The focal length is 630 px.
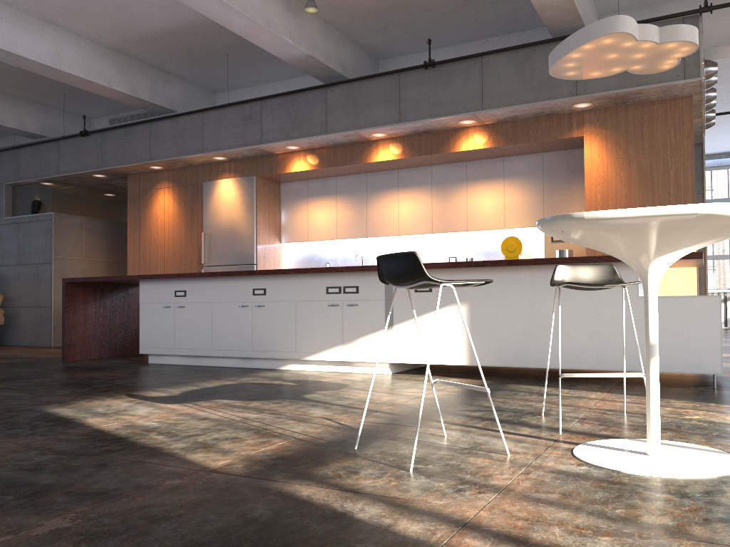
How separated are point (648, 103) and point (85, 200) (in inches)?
354

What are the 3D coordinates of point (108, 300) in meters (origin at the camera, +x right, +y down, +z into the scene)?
(-3.50, 0.17, 7.79)

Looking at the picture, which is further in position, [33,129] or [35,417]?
[33,129]

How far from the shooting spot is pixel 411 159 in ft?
26.1

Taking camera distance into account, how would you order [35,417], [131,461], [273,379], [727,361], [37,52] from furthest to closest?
[37,52] > [727,361] > [273,379] > [35,417] > [131,461]

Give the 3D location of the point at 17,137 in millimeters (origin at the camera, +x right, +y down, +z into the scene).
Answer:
(-7226, -2886, 12179)

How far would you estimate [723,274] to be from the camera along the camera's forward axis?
14476mm

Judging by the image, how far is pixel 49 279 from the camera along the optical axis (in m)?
10.1

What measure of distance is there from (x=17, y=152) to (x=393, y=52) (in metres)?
6.65

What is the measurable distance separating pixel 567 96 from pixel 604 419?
419cm

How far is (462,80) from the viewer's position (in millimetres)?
7003

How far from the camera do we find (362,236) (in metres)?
8.72

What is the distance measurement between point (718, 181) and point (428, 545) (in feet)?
50.0

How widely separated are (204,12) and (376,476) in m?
5.40

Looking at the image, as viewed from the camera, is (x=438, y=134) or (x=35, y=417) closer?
(x=35, y=417)

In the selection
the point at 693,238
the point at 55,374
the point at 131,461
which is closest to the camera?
the point at 693,238

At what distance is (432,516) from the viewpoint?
1838mm

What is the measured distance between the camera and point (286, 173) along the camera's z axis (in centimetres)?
869

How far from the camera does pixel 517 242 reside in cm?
751

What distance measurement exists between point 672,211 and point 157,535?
1884 mm

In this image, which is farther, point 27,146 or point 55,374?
point 27,146

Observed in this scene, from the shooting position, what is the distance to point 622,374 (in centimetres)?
306

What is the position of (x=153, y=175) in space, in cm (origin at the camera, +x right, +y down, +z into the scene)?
(-369, -173, 976)
